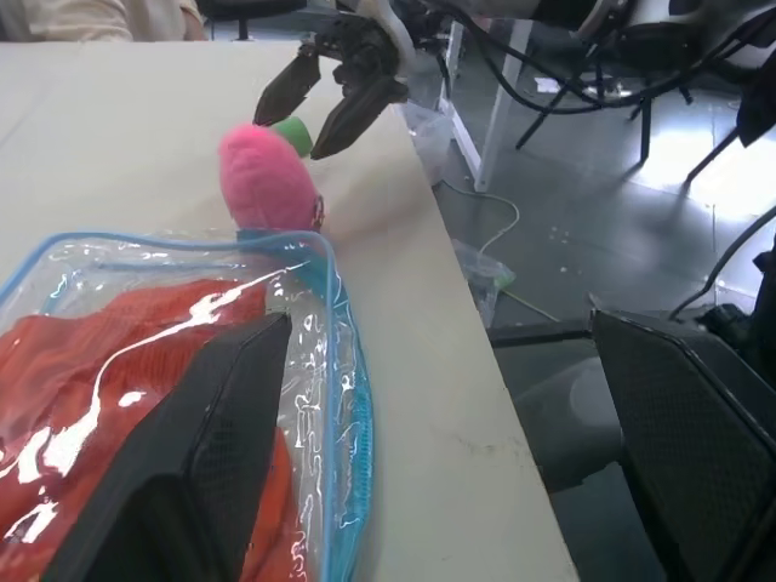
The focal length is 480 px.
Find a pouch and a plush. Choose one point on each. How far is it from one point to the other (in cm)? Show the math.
Pouch: at (346, 377), depth ≈ 27.7 cm
Plush: at (266, 182), depth ≈ 30.7 cm
Difference across the image ≈ 13.2 cm
Depth difference = 30.7 - 27.7 = 3.0 cm
Distance = √(difference across the image² + depth difference²) = √(13.2² + 3.0²) = 13.5 cm
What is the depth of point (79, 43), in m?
0.646
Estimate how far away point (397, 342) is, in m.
0.304
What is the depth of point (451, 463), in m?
0.253
